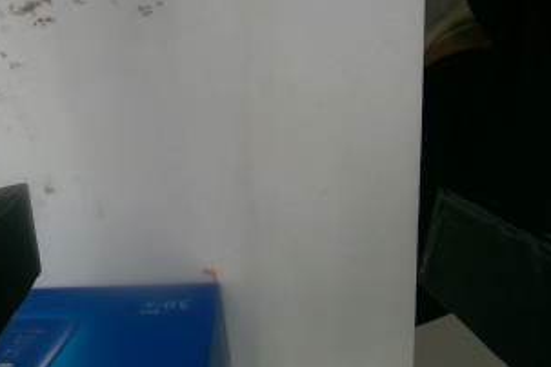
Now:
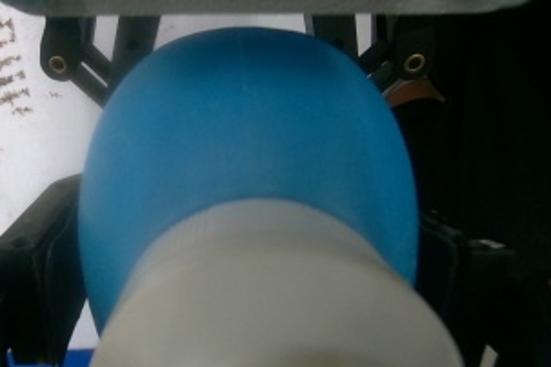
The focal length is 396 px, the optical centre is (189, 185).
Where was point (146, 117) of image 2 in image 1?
out of view
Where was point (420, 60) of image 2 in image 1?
moved
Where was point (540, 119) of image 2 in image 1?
out of view
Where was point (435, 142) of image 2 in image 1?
[487, 81]
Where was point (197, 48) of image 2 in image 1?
moved
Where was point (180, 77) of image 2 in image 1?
moved
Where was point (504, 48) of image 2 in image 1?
out of view
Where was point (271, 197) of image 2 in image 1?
out of view
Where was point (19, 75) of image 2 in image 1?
out of view
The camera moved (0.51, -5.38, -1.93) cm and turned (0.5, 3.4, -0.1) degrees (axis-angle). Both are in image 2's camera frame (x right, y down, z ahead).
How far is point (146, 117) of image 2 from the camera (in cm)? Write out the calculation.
Same point in image 1: out of view, so can't triangulate
Depth: about 7.4 cm
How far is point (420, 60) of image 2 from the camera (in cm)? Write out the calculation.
Same point in image 1: it moved, so can't triangulate
Depth: about 8.8 cm
